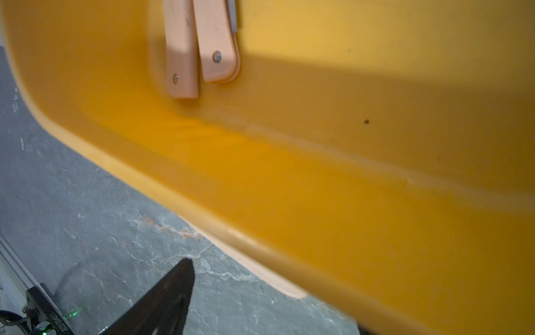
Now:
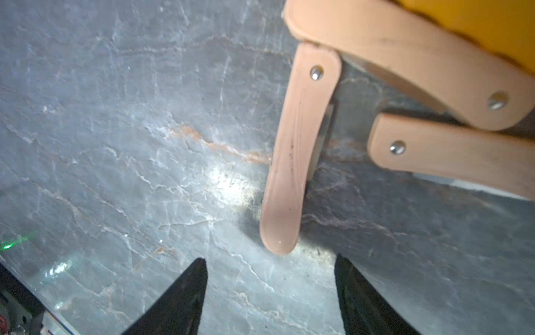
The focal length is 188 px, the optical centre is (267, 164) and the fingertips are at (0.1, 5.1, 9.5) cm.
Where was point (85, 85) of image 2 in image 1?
[95, 198]
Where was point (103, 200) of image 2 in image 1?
[114, 274]
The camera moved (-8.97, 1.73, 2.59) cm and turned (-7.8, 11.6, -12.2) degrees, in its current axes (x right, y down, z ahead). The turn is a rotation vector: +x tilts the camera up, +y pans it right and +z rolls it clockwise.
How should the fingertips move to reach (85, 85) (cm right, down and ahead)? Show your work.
In image 1: (95, 198)
Lens distortion: small
Without the rotation = (95, 198) rotated by (7.8, -11.6, 12.2) degrees = (7, 126)
Parallax in x = 7 − 85 = -78 px
Pixels from centre = 7 − 267 = -260 px
Depth = (focal length × move right − pixels from centre × move ahead) / parallax = (188 × (-8.97) − (-260) × 2.59) / (-78) = (-1686.36 − (-673.4)) / (-78) = -1012.96 / (-78) = 13.0 cm
Right of the camera ≈ -12.7 cm
Down from the camera ≈ -5.1 cm
From the fingertips = (right, down, depth) − fingertips = (-12.7, -5.1, 13.0) − (0.1, 5.1, 9.5) = (-12.8, -10.2, 3.5) cm
Would closing now pinch that exact spot? no
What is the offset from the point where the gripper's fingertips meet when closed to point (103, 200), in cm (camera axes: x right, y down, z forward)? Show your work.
In image 1: (114, 274)
Lens distortion: small
Without the rotation = (114, 274) rotated by (7.8, -11.6, 12.2) degrees = (29, 219)
Parallax in x = 29 − 103 = -74 px
Pixels from centre = 29 − 267 = -238 px
Depth = (focal length × move right − pixels from centre × move ahead) / parallax = (188 × (-8.97) − (-238) × 2.59) / (-74) = (-1686.36 − (-616.42)) / (-74) = -1069.94 / (-74) = 14.5 cm
Right of the camera ≈ -12.7 cm
Down from the camera ≈ 2.6 cm
From the fingertips = (right, down, depth) − fingertips = (-12.7, 2.6, 14.5) − (0.1, 5.1, 9.5) = (-12.8, -2.5, 5.0) cm
Would closing now pinch that exact spot? no
